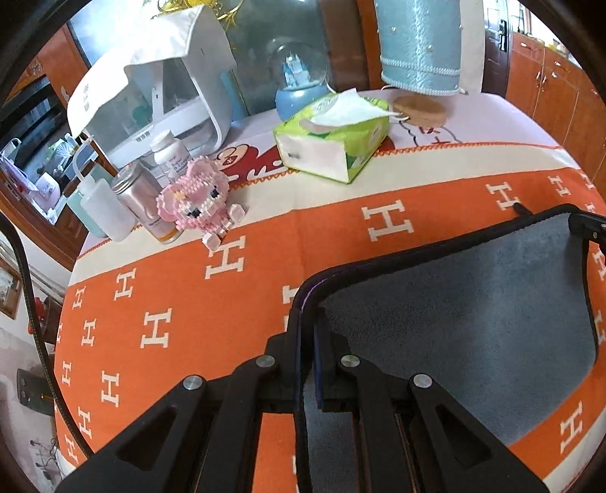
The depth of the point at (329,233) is 22.7 centimetres.
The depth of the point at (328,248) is 21.9 centimetres.
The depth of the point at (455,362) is 13.1 centimetres.
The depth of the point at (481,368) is 12.1 centimetres.
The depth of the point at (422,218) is 21.3 centimetres.
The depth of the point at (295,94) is 30.4 centimetres.
